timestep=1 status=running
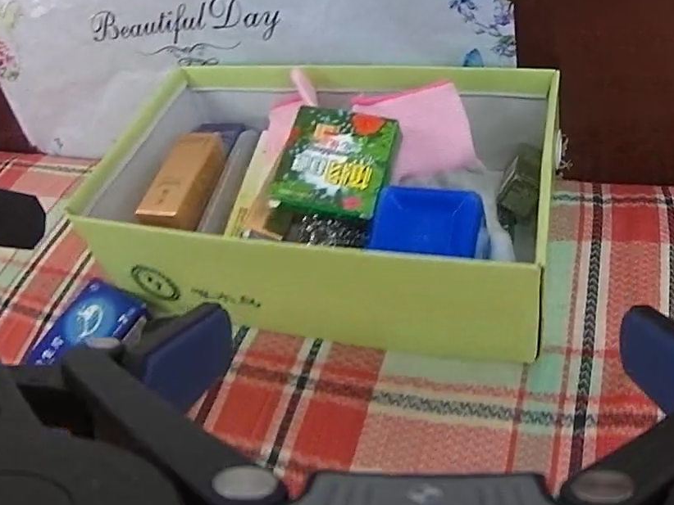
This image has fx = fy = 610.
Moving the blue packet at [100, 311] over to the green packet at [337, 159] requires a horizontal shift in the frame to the right.
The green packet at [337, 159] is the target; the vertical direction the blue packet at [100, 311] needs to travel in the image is up.
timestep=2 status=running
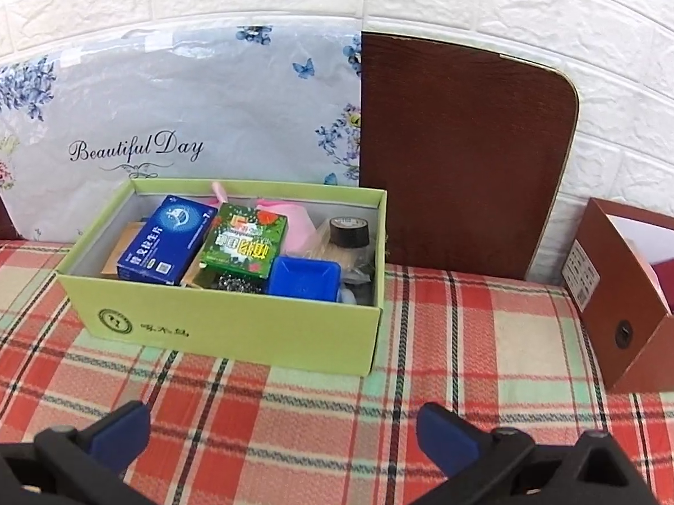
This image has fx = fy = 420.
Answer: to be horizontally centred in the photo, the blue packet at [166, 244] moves right.
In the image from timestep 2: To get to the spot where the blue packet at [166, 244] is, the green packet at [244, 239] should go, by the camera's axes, 0.072 m left, 0.001 m down and 0.016 m forward.
